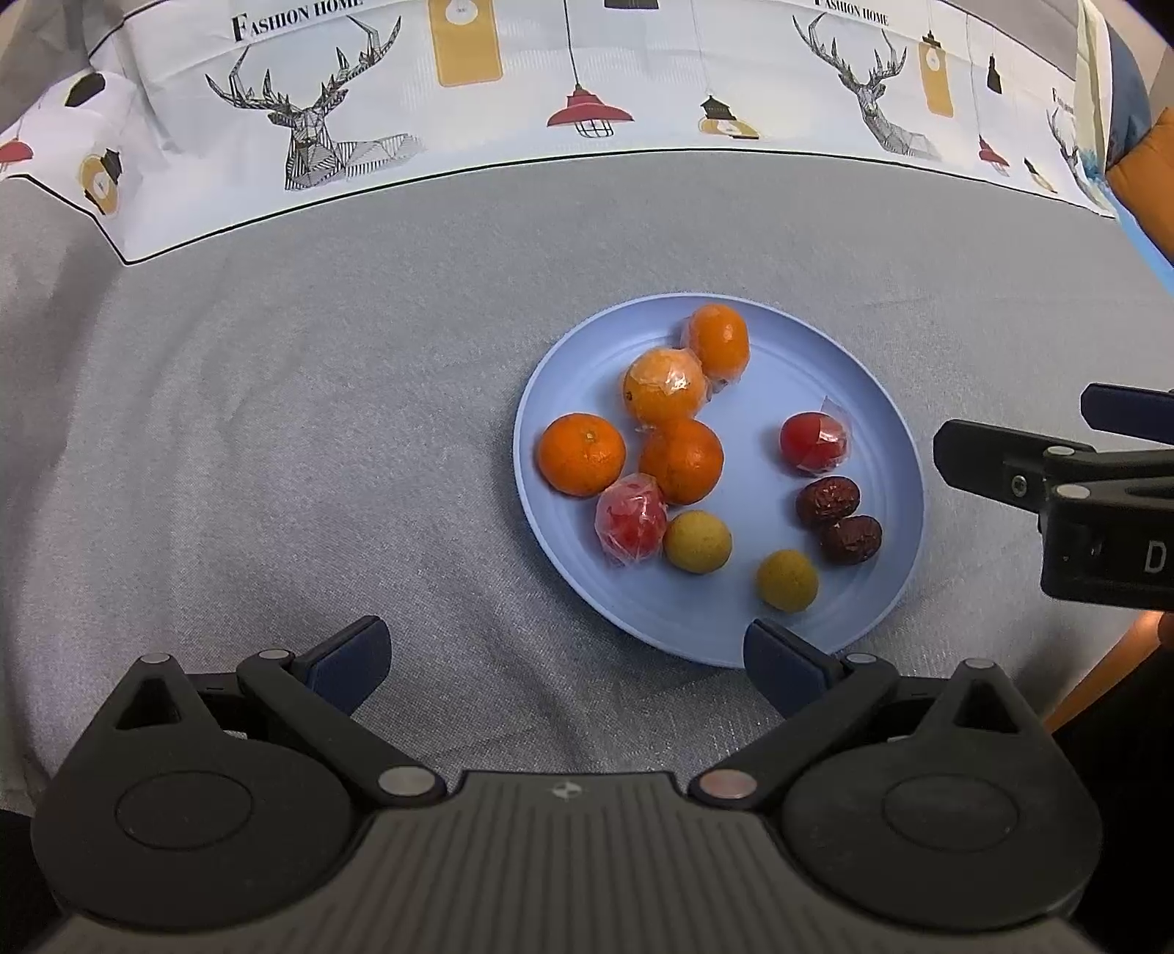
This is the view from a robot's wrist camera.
- If the red fruit at (813, 442) were nudged toward the picture's centre line, which way would it travel, left or right?
- Left
- Suppose a gap were cut just big enough for the blue plate at (695, 617) to drop through. Could the red fruit at (813, 442) be dropped through it?
- Yes
